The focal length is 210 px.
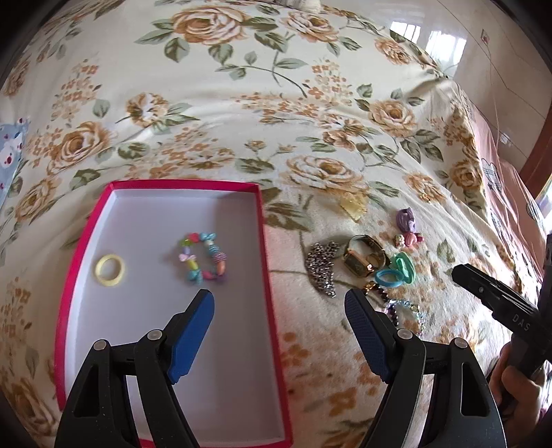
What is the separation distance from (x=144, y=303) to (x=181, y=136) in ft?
1.094

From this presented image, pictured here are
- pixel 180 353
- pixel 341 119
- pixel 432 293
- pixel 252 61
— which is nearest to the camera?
pixel 180 353

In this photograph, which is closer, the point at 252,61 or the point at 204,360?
the point at 204,360

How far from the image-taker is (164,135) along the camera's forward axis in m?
0.354

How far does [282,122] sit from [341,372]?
1.551 ft

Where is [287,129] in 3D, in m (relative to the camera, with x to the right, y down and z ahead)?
(0.018, -0.230, 0.422)

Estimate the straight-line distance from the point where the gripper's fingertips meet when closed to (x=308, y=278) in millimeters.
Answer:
108

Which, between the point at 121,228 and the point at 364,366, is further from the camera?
the point at 121,228

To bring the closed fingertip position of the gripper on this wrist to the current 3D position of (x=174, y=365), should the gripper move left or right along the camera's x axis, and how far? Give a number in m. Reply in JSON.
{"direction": "left", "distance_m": 0.037}

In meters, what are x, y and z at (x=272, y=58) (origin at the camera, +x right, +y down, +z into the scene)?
(-0.018, -0.416, 0.372)

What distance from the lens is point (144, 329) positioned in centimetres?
15.6

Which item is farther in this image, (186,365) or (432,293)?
(432,293)

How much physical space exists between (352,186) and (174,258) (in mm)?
292

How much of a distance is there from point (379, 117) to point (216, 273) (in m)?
0.605

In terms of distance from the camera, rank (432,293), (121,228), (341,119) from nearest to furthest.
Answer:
(121,228), (432,293), (341,119)

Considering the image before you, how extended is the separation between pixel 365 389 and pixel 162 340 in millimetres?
185

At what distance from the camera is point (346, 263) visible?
25.1cm

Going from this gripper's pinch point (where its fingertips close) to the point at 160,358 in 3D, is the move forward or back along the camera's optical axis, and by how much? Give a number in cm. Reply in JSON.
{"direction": "back", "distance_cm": 7.1}

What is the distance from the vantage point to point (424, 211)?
343 millimetres

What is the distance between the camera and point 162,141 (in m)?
0.349

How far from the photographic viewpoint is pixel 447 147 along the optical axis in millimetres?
499

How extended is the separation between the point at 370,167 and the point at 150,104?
486mm

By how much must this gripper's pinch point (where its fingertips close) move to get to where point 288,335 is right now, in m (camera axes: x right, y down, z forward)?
(0.009, 0.059, 0.054)

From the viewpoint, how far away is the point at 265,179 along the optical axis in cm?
31.8

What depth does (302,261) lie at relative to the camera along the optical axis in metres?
0.246

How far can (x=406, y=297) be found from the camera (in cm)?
22.8

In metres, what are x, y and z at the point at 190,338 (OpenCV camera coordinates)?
(-0.037, 0.043, 0.075)
